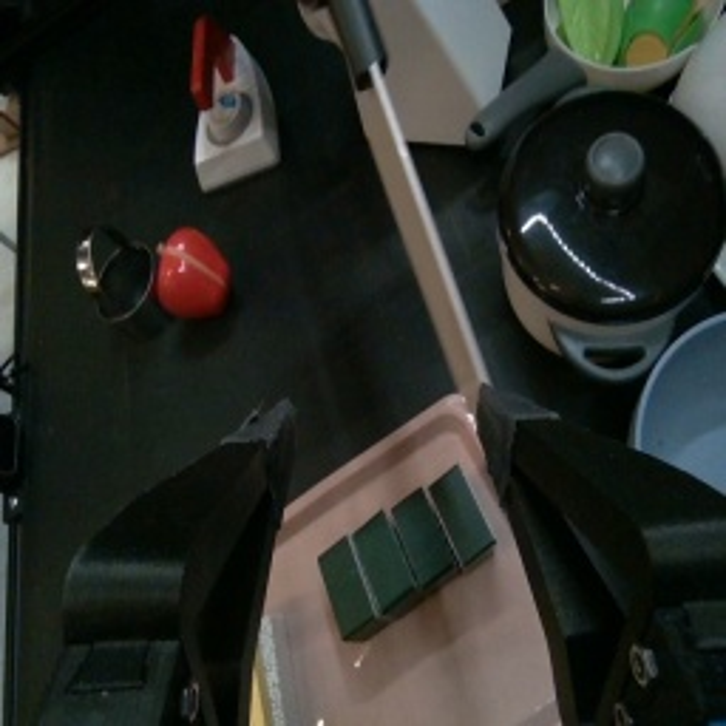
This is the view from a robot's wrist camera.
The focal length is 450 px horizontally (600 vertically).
Input: How far from the surface at (341, 520) is the surface at (560, 307)? Answer in cm.
Output: 16.5
Input: Quick one: the surface at (290, 239) nearer the lens than the surface at (679, 636)? Reply YES or NO.
Output: NO
Input: State how much farther from the camera the surface at (341, 520) is than the surface at (585, 514). Answer in cm.
Output: 20.4
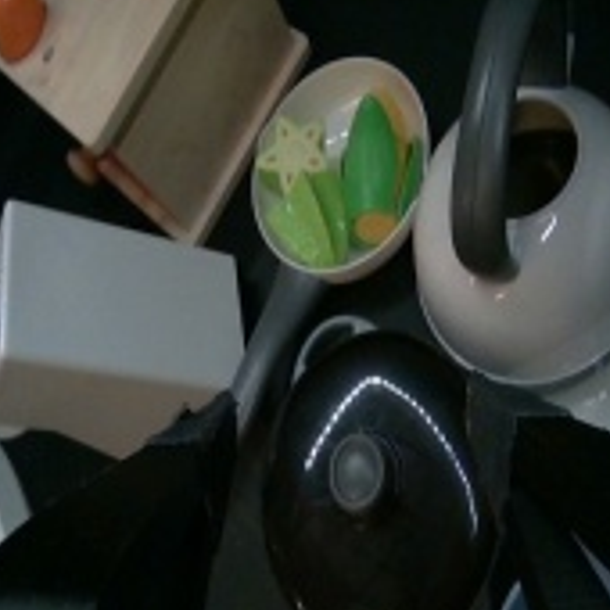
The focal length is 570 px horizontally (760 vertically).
Input: How far from the surface at (303, 109) is the surface at (59, 382)? Answer in cm.
Output: 20.3
Input: Quick one: the surface at (400, 374) nearer the lens than the surface at (235, 195)? Reply YES or NO.
Output: YES
Input: State how much farther from the camera the surface at (98, 439) is than the surface at (59, 382). Answer in cm.
Output: 5.7
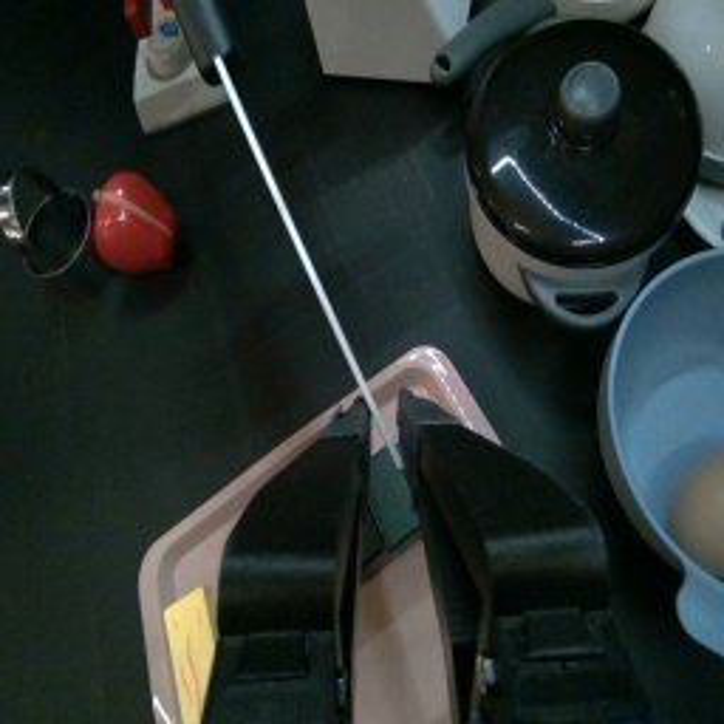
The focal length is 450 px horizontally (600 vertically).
Input: How far from the surface at (685, 309) is the surface at (168, 493)? Answer in cm.
Output: 31.2
Input: Quick one: the surface at (685, 309) nearer the lens than the surface at (171, 253)? Reply YES or NO.
Output: YES
Input: State how much farther from the camera the surface at (366, 123) is than the surface at (244, 473). Answer in cm.
Output: 6.9
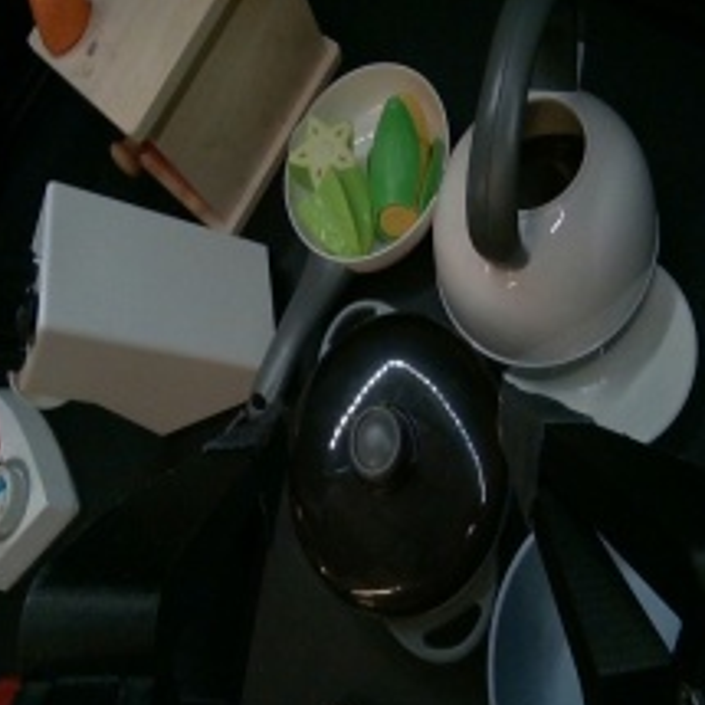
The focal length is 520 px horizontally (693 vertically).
Input: How far from the surface at (296, 578) is the surface at (122, 247)? Answer in cm.
Output: 18.3
Input: Quick one: the surface at (188, 513) nearer the lens than the surface at (296, 578)? Reply YES or NO.
Output: YES
